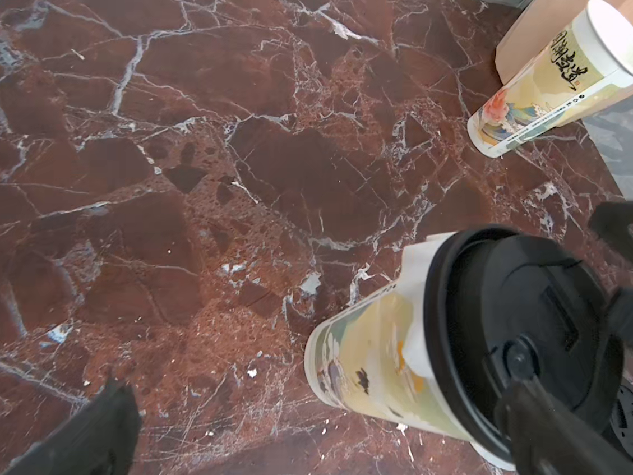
With fake shallow focus locked on the nearest part of the scene, which of the black lid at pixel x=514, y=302 or the cup would look softer?
The cup.
Suppose the cup gets nudged to the left in the picture; would it end up more centred?
Yes.
To tow the cup closer to the centre of the photo, which side of it should the rope be tied to, left or right?
Left.
Adding atmospheric haze in post, where far objects fade toward gray, which of the black lid or the cup would fade more toward gray?
The cup.
